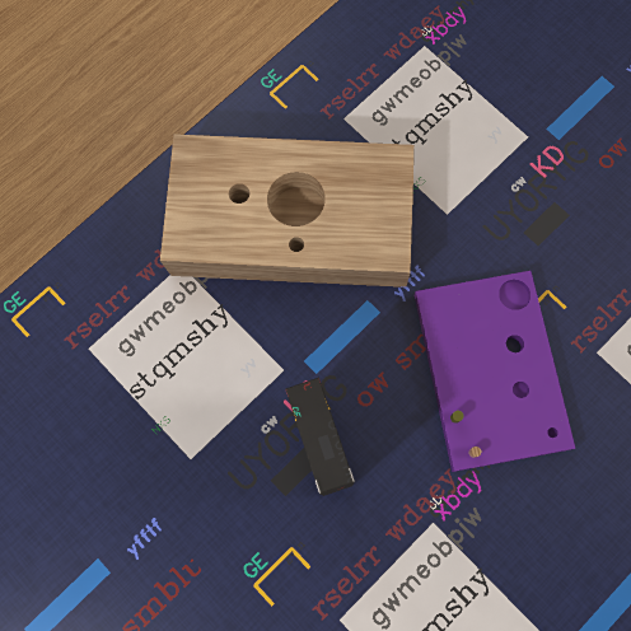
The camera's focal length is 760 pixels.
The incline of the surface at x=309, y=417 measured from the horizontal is 0 degrees.
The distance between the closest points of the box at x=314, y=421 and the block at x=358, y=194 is 10.5 centimeters.
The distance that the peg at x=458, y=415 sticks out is 1.5 centimeters.
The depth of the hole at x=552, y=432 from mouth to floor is 0.9 centimeters.
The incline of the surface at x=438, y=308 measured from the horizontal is 0 degrees.
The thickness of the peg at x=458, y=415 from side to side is 0.9 centimeters.
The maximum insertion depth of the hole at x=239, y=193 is 3.5 centimeters.
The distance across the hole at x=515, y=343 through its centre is 1.6 centimeters.
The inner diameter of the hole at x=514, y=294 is 2.8 centimeters.
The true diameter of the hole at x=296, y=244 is 1.3 centimeters.
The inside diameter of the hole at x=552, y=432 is 0.9 centimeters.
